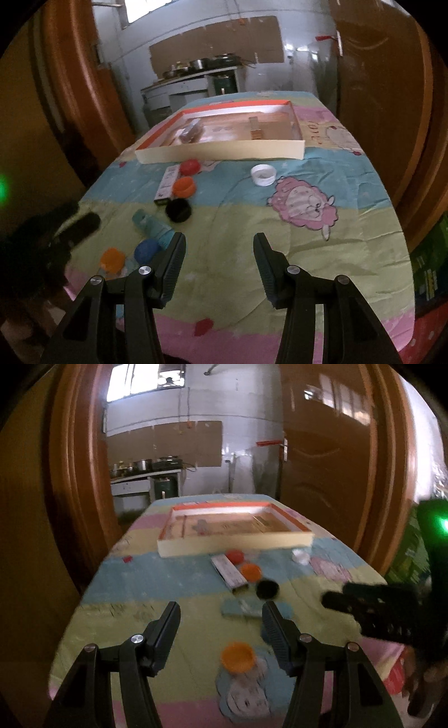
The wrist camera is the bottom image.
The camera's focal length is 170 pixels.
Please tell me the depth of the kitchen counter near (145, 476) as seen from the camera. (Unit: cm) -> About 151 cm.
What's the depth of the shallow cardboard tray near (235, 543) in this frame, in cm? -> About 30 cm.
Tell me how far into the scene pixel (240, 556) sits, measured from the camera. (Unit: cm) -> About 28 cm.
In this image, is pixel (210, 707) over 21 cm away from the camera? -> No.
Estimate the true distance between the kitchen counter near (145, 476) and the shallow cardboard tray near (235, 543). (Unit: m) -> About 1.68 m.
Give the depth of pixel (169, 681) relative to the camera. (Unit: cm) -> About 12 cm.
